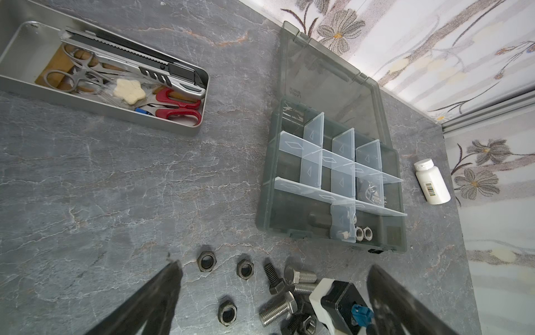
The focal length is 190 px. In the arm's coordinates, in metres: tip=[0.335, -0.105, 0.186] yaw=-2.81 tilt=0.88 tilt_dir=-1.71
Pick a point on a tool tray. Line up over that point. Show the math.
Tool tray: pixel (333, 161)
Going straight down, the gripper lands at: (206, 243)
Gap right in the picture ≈ 0.194 m
Gap up in the picture ≈ 0.122 m
Picture right, in the arm's axes = (cos(yaw), sin(yaw)) = (cos(-2.81), sin(-2.81)) = (-0.946, -0.326)
Picture up, in the arm's axes = (-sin(yaw), cos(yaw)) = (0.326, -0.946)
Move = gap right * picture right + gap up * picture up = 0.194 * (-0.946, -0.326) + 0.122 * (0.326, -0.946) = (-0.144, -0.179) m
Goal = tip + move = (0.335, -0.105) + (-0.144, -0.179) = (0.191, -0.284) m
Distance to move = sqrt((-0.144)^2 + (-0.179)^2) = 0.230 m
Lined up before the move (within 0.02 m)? 0.230 >= 0.02, so no
